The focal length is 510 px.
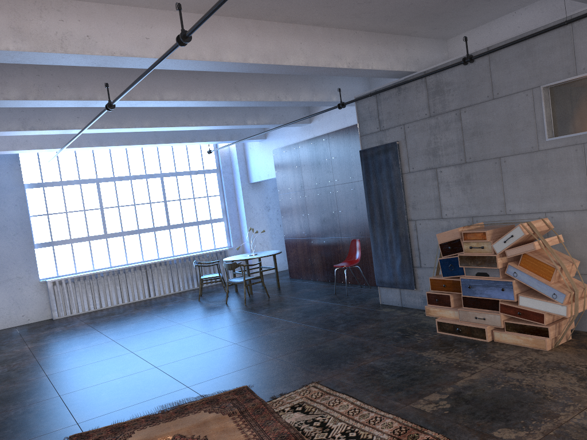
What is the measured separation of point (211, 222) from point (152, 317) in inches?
167

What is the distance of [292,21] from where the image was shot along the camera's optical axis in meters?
6.08

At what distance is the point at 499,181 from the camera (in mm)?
6157

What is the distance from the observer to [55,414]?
203 inches

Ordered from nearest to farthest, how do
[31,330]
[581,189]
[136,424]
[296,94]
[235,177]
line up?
[136,424] < [581,189] < [296,94] < [31,330] < [235,177]

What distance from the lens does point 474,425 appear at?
3754mm

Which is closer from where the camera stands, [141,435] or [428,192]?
[141,435]

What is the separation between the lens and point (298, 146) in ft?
37.3

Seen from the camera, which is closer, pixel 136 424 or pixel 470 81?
pixel 136 424

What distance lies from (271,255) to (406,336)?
16.7 feet

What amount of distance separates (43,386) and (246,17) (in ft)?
16.5

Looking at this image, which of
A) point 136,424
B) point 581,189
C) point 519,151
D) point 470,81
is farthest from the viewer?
point 470,81

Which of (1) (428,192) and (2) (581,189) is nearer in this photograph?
(2) (581,189)

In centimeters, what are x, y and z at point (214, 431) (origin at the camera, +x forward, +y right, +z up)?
(419, -83, -165)

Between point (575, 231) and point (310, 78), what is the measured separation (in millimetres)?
4916

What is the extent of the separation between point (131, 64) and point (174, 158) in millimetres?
7837

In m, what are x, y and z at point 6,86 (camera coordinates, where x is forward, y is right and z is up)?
(6.02, -3.66, 1.71)

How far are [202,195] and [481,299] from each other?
9.18 meters

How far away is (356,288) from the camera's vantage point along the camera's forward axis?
391 inches

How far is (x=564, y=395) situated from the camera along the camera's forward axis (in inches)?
160

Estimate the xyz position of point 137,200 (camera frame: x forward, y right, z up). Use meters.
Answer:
(12.41, -4.33, 0.74)

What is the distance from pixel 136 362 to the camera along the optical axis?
6687mm

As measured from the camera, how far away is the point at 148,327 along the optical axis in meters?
8.81
